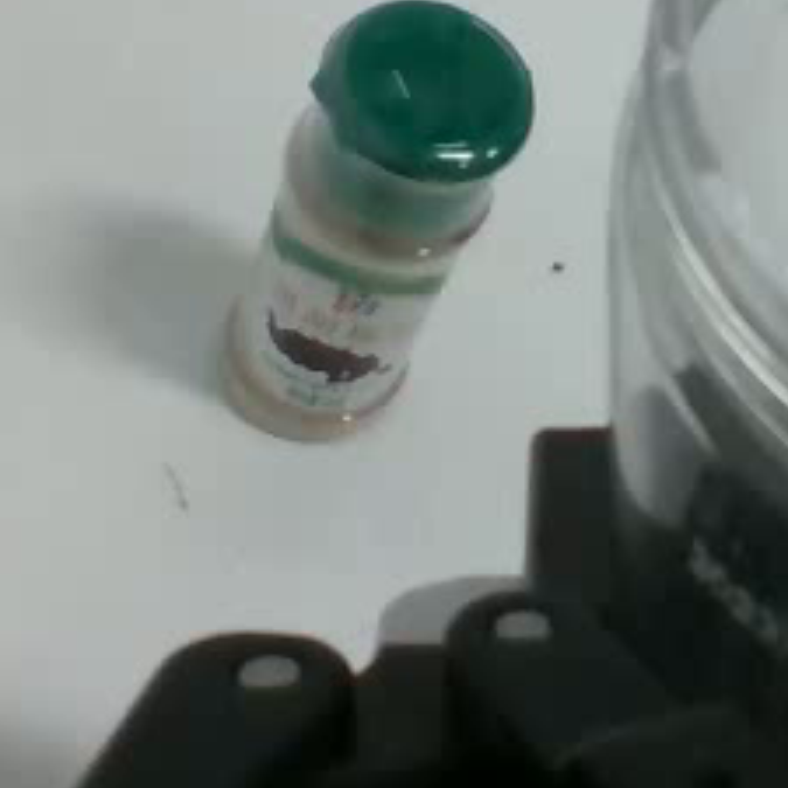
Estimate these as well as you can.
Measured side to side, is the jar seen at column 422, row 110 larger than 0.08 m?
no
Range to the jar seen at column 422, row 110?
Estimated at 351 mm.
